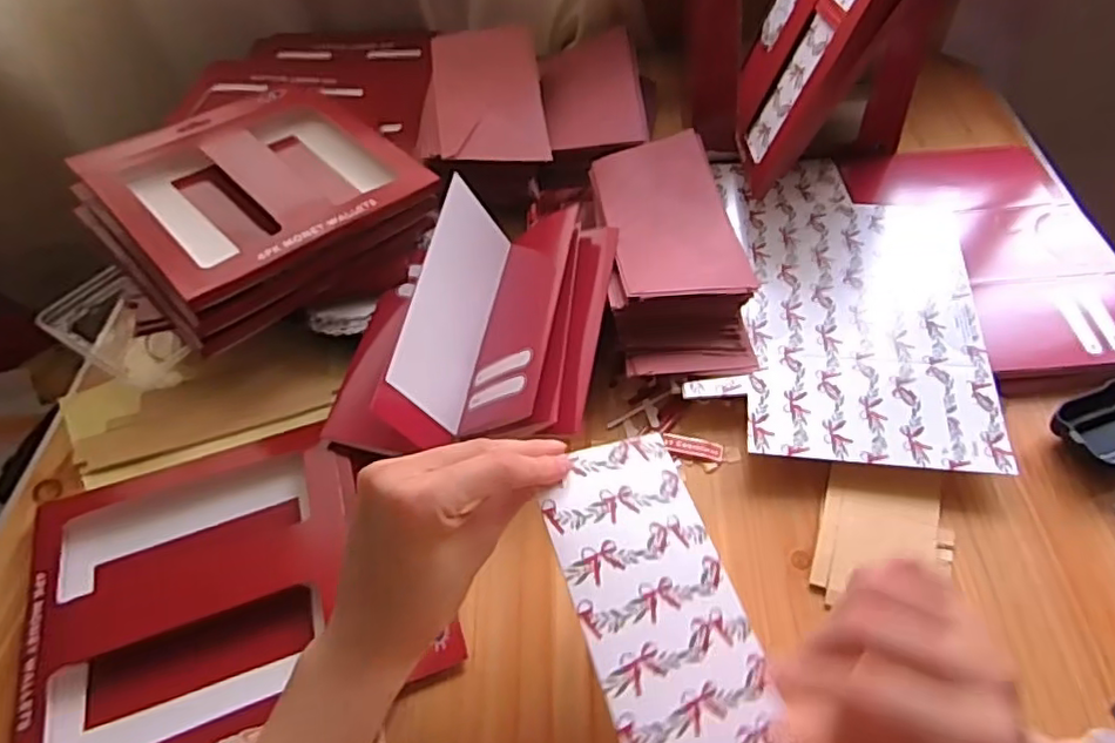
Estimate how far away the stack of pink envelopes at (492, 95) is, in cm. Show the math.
Edges: (484, 29), (484, 163)
Physical span ≈ 12.3 cm
Span in the image = 163 − 29 = 134 px
Focal length ≈ 700 px
Depth = focal length × physical span ÷ span in the image = 700 × 12.3 ÷ 134 = 64.3 cm
